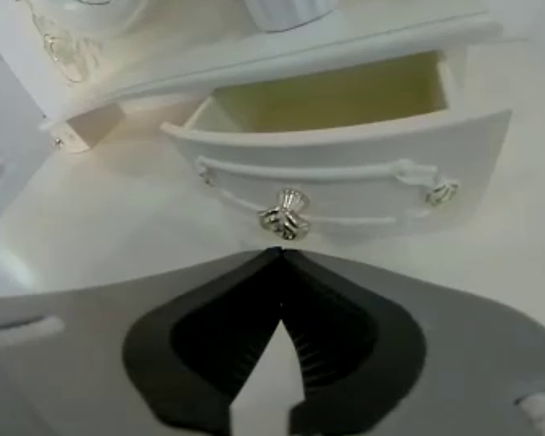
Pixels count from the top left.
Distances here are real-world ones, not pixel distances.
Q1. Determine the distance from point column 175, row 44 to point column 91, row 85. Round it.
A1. Straight line: 29 centimeters.

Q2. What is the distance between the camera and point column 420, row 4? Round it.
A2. The camera is 8 centimeters from point column 420, row 4.

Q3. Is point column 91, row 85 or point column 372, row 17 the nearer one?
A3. Point column 372, row 17.

